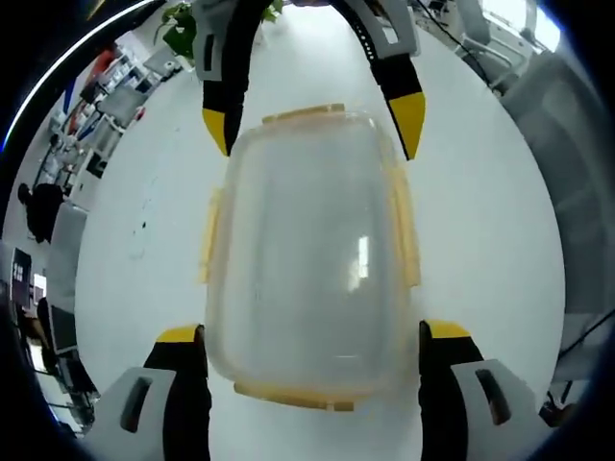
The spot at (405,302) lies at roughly 13.9cm from the camera.
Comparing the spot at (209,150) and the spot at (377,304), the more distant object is the spot at (209,150).
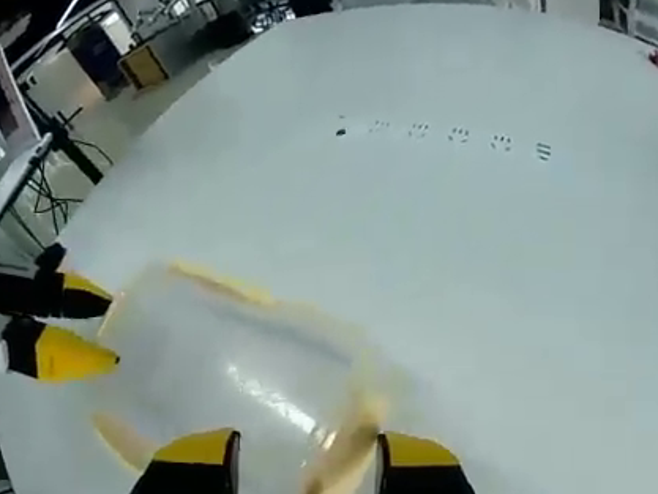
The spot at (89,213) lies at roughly 46.9cm from the camera.
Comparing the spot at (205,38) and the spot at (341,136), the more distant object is the spot at (205,38).
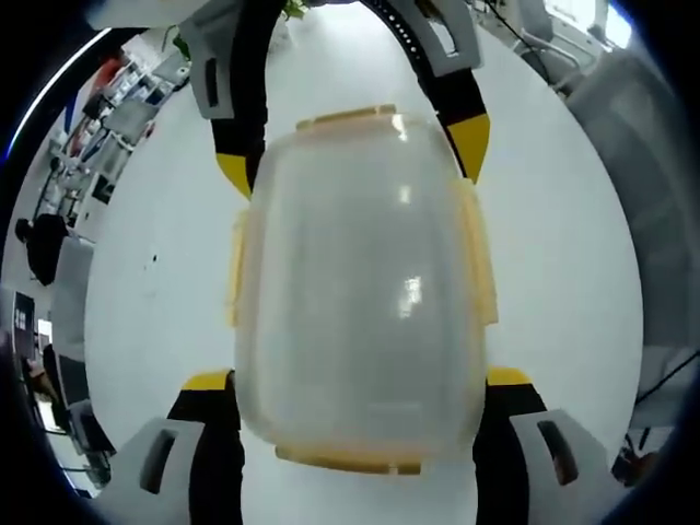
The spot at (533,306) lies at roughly 12.7cm from the camera.
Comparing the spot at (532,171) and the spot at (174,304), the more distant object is the spot at (174,304).
